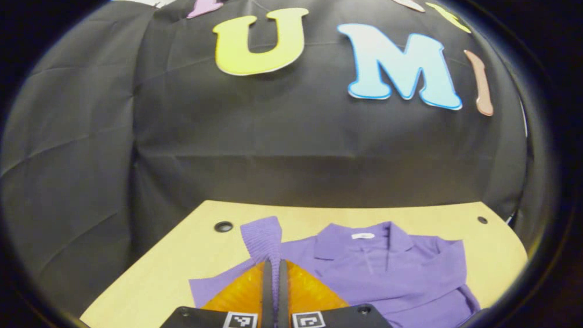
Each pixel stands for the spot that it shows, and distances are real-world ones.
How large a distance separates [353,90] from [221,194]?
2.012ft

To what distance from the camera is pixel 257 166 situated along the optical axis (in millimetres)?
600

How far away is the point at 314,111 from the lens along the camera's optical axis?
0.526m

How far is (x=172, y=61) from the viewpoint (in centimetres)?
55.9

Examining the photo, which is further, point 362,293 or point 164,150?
point 164,150

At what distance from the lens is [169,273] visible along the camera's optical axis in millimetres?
263

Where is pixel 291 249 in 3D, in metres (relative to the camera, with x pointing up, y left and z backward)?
(-0.224, -0.004, -0.387)

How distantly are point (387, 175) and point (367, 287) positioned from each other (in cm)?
39.5

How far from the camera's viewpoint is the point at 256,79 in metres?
0.532

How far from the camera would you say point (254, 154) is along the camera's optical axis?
58.9cm

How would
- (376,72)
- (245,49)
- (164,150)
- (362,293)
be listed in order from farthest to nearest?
(164,150) > (245,49) > (376,72) > (362,293)

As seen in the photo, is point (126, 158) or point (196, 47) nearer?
point (196, 47)

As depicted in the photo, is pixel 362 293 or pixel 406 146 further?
pixel 406 146

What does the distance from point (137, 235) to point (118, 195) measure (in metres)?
0.295

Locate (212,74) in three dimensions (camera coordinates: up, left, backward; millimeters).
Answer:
(372, 271, -551)

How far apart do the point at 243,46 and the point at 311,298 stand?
28.79 inches

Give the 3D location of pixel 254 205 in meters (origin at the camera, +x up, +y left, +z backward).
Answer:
(-0.165, 0.131, -0.632)

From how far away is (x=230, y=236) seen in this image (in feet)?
1.455

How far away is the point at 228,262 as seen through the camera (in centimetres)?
33.6

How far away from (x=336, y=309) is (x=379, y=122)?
0.541 meters

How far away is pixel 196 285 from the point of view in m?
0.240

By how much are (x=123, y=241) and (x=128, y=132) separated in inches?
25.43

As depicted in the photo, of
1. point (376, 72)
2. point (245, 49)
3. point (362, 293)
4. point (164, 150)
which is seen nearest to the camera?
point (362, 293)
